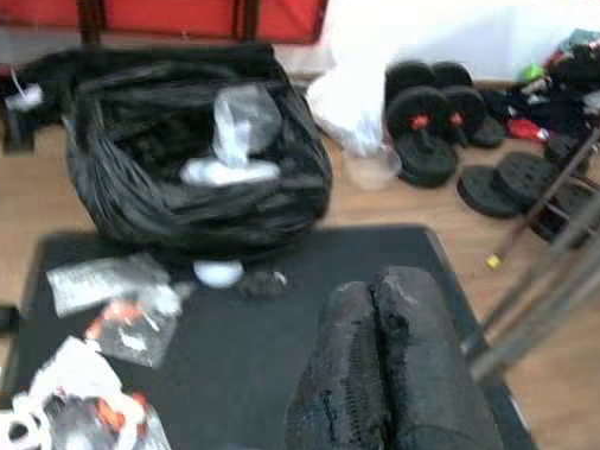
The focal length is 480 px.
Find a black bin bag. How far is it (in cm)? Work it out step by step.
Location: (140, 119)
Edge pixels: (67, 158), (323, 148)
Size in pixels = sqrt((323 - 67)^2 + (158 - 148)^2) = 256 px
Actual size: about 45.6 cm
Distance = focal length * actual size / size in pixels = 480 * 45.6 / 256 = 85.5 cm
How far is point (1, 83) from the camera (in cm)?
111.6
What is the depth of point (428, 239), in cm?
116.0
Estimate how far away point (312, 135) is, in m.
0.979
